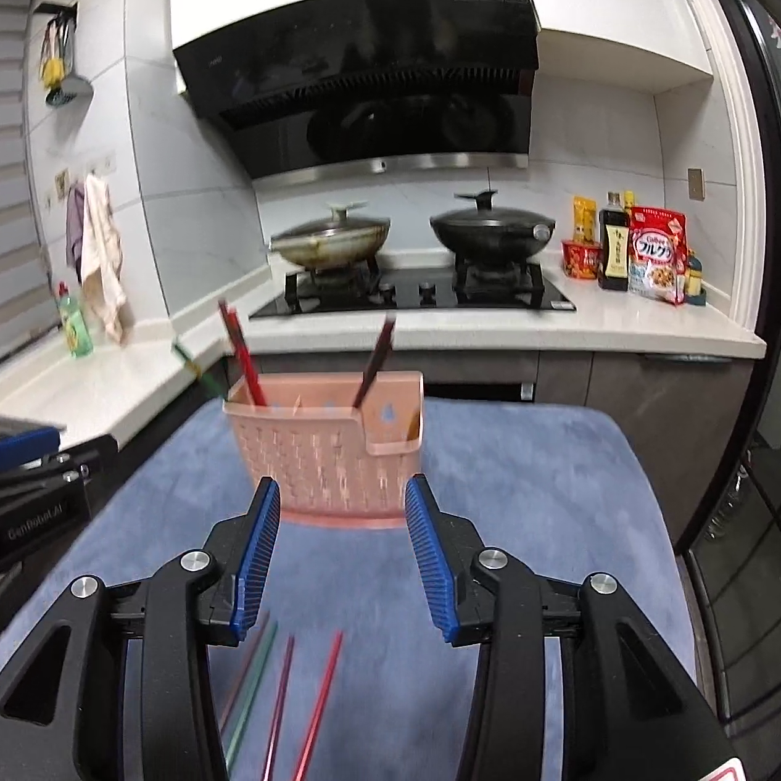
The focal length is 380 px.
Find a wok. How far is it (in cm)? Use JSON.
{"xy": [491, 236], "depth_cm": 74.1}
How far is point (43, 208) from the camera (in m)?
0.772
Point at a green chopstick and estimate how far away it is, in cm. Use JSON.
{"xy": [255, 676], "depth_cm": 24.6}
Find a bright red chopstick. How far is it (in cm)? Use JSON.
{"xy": [337, 643], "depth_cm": 27.2}
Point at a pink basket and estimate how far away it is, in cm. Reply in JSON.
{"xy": [340, 464], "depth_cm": 35.1}
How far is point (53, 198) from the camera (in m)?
0.749
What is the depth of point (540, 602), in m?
0.062
